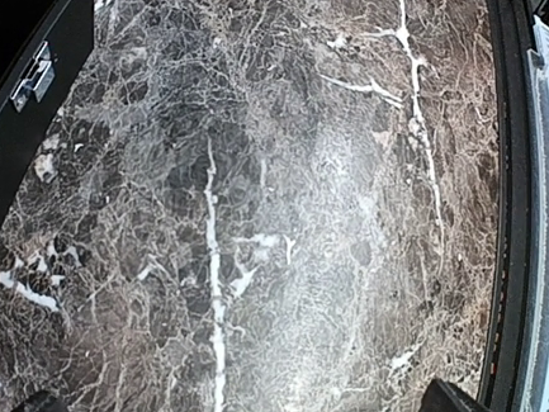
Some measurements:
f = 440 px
The point at (270,29) and the point at (102,408) differ in depth, and the closer of them is the point at (102,408).
Seen from the camera, the point at (434,336) lies at a depth of two hundred eighty-five millimetres.
The camera sees the point at (148,268) at a depth of two hundred twenty-nine millimetres.
Of the two, the point at (280,288) and the point at (474,186), the farther is the point at (474,186).
In camera coordinates, the point at (219,183) has a depth of two hundred fifty-three millimetres.
Measured point to point, the point at (102,408) and the point at (270,29) are two hundred sixty-five millimetres apart.
